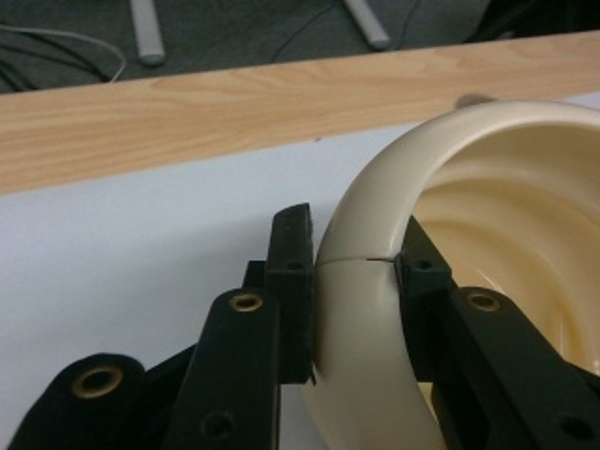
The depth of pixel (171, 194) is 20.6 centimeters.
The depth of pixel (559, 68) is 36.3 centimeters.
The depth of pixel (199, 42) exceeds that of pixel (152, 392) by 123.0 centimeters.
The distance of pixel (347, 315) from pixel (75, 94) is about 26.1 centimeters.
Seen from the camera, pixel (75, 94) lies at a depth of 26.1 centimeters.
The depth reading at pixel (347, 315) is 7.5 centimeters.
